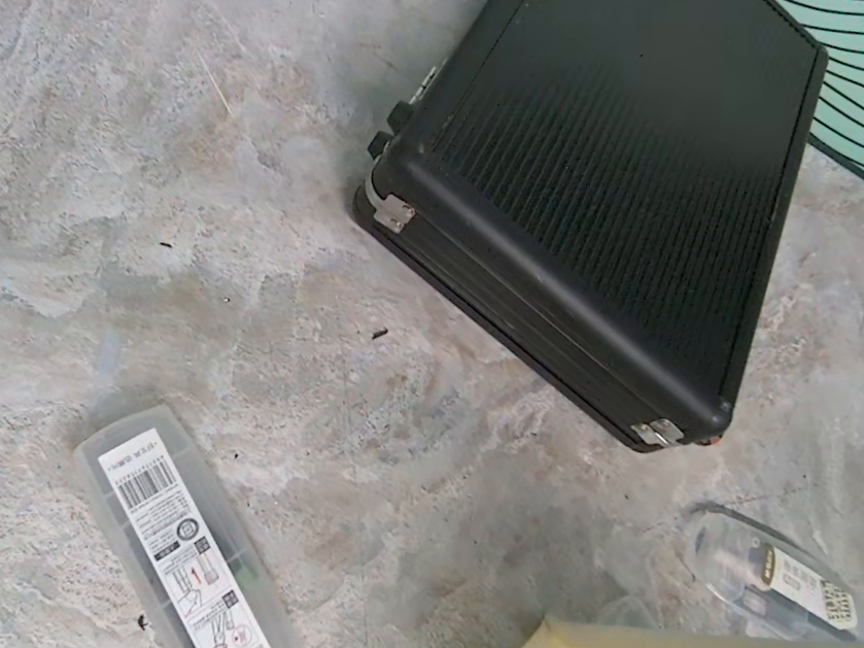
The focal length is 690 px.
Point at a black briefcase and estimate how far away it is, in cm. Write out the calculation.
Pixel: (577, 185)
Edge pixels: (472, 25), (770, 266)
Span in pixels = √((770 - 472)² + (266 - 25)²) = 383 px
Physical span ≈ 20.2 cm
Distance = focal length × physical span / span in pixels = 690 × 20.2 / 383 = 36.4 cm
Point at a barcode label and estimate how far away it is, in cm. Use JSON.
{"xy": [150, 478], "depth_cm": 27.4}
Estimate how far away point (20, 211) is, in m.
0.303
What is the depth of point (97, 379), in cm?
29.6
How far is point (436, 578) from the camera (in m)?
0.326
